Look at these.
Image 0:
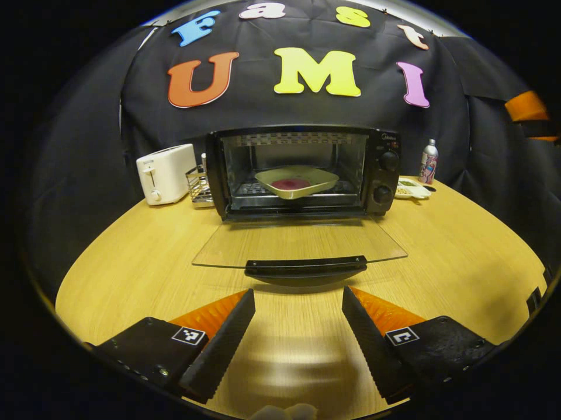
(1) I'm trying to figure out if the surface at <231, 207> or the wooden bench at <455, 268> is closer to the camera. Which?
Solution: the wooden bench at <455, 268>
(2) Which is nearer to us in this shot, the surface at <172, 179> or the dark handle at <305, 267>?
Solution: the dark handle at <305, 267>
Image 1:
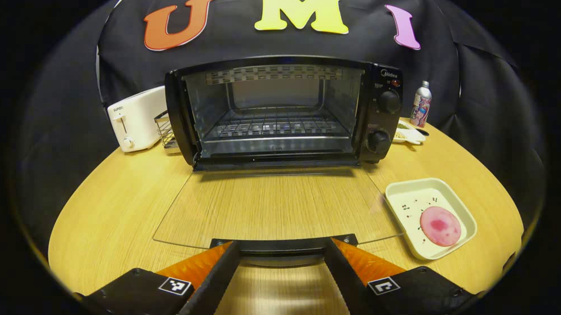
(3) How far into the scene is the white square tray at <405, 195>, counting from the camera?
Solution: 8.5 inches
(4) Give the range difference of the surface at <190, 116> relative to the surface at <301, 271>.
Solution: 4.1 inches
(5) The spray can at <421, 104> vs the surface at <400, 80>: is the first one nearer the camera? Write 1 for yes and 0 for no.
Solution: 0
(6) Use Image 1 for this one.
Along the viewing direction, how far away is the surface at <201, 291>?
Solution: 2.4 inches
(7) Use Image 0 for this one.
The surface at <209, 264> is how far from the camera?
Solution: 9.8 inches
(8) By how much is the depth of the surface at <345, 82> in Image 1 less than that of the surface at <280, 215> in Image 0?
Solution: 3.4 inches
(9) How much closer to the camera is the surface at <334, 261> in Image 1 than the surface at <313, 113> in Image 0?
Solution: 18.7 inches
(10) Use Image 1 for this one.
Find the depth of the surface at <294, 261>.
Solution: 5.4 inches
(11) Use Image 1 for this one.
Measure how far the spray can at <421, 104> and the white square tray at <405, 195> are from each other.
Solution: 16.1 inches
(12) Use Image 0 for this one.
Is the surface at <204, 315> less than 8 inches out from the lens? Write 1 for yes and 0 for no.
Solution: 1
